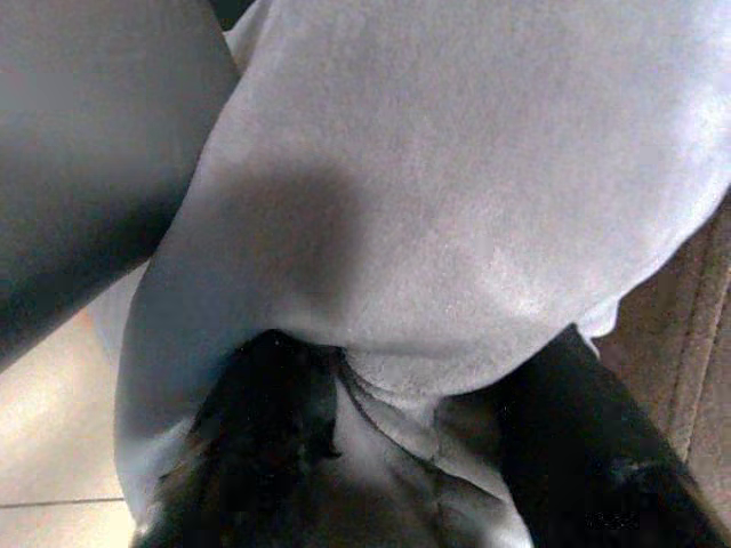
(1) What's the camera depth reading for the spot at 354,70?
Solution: 6.0 centimetres
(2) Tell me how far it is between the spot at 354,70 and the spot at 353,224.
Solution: 2.0 centimetres
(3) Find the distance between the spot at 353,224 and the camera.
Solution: 6.4 centimetres
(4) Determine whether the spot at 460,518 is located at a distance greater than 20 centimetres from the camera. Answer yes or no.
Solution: no
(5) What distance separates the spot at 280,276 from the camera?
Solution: 7.0 centimetres
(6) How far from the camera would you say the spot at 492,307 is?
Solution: 6.6 centimetres
